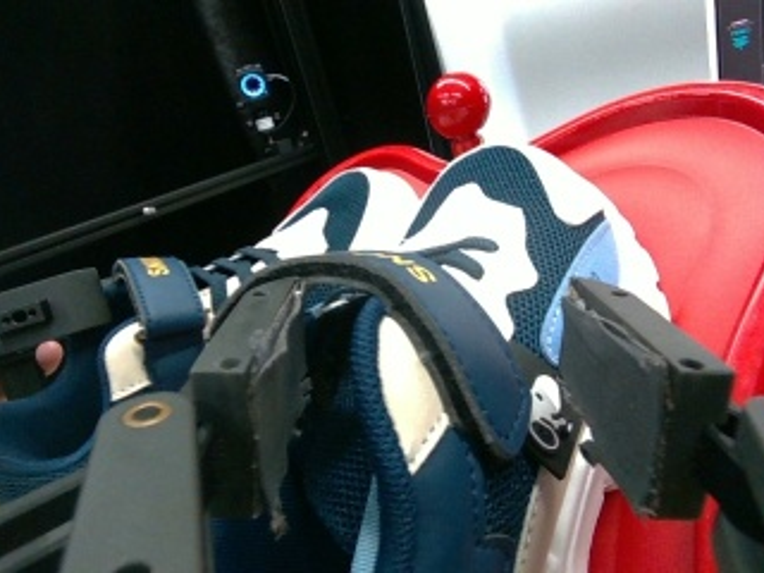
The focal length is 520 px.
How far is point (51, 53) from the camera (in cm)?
99.5
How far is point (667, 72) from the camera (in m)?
1.29
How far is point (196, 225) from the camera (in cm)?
119.6
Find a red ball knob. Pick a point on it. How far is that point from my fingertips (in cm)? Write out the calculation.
Where the fingertips would meet: at (429, 315), depth ≈ 11.2 cm
Red ball knob: at (457, 103), depth ≈ 24.8 cm
Forward = object depth − fingertip depth = 24.8 − 11.2 = 13.6 cm
Right of the fingertips ≈ 2.4 cm
Down from the fingertips ≈ -9.3 cm
Distance = √(forward² + right² + down²) = √(13.6² + 2.4² + (-9.3)²) = 16.6 cm
